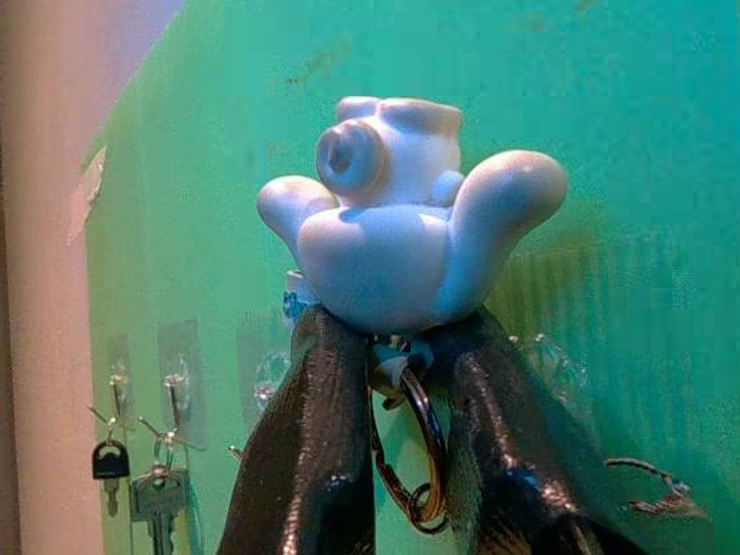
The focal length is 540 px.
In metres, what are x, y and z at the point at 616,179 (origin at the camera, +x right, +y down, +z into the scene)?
(0.040, -0.016, 0.089)

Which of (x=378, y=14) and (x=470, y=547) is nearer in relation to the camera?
(x=470, y=547)

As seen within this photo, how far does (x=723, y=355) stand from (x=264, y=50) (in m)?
0.150

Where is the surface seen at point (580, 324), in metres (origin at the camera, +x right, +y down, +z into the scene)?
(0.036, 0.008, 0.093)

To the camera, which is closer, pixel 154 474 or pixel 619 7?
pixel 619 7

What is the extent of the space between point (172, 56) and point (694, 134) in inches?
8.50

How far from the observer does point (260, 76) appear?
0.174 metres

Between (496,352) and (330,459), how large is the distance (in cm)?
3.1

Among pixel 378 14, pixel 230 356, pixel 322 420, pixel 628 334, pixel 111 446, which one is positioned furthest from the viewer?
pixel 111 446

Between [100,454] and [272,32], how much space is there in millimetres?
260

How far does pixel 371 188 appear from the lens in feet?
0.278

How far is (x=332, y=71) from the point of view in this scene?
0.144 m

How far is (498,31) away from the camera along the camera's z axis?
4.14 inches

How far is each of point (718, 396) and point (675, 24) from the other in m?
0.056

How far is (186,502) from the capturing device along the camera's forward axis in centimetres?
22.8

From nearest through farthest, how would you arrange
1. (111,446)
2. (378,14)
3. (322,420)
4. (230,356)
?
(322,420) < (378,14) < (230,356) < (111,446)

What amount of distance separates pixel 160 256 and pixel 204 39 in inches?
3.95

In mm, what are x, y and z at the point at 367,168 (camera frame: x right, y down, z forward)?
(0, -17, 83)

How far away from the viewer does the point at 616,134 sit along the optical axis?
3.47 inches

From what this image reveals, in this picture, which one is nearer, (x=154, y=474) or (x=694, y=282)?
(x=694, y=282)

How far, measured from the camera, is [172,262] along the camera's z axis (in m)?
0.240

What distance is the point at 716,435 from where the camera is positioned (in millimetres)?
80

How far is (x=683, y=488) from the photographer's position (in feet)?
0.273
